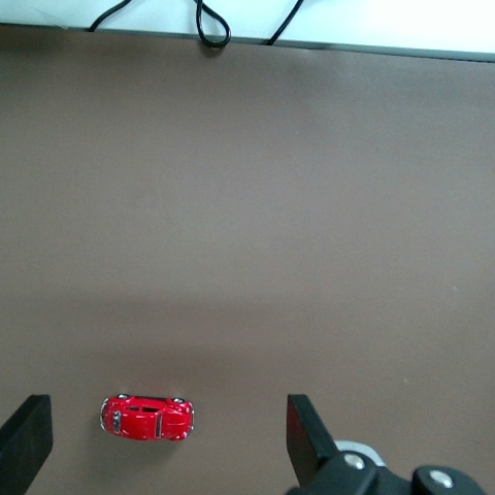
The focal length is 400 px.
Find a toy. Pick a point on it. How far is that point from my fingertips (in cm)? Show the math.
Where the fingertips would meet: pixel (169, 403), depth ≈ 16.4 cm
Toy: pixel (149, 418), depth ≈ 46.2 cm
Ahead = object depth - fingertip depth = 46.2 - 16.4 = 29.8 cm
Right of the fingertips ≈ -4.3 cm
Down from the fingertips ≈ 13.1 cm
Total distance = √(ahead² + right² + down²) = √(29.8² + (-4.3)² + 13.1²) = 32.8 cm
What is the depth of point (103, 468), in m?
0.501
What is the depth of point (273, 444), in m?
0.499
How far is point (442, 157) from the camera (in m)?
0.499
